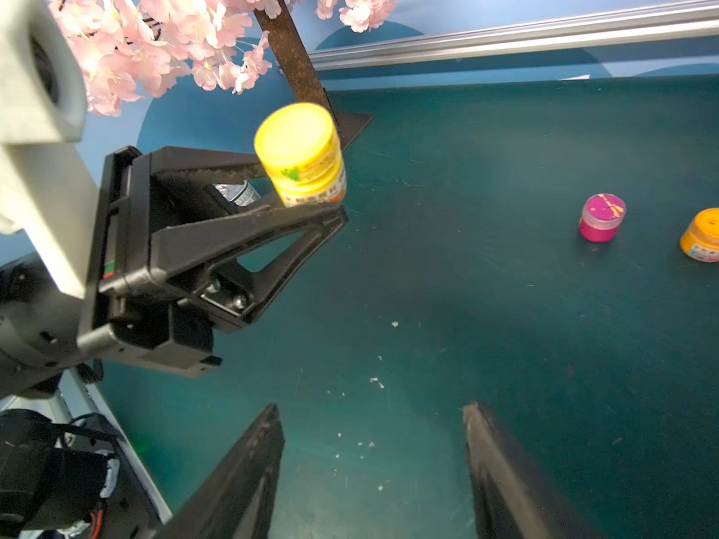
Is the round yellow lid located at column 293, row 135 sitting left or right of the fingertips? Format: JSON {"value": "left"}
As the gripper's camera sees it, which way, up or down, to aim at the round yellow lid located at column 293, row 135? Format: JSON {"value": "up"}
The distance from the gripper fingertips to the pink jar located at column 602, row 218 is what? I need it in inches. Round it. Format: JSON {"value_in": 13}
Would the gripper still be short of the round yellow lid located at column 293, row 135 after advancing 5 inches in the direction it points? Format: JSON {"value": false}
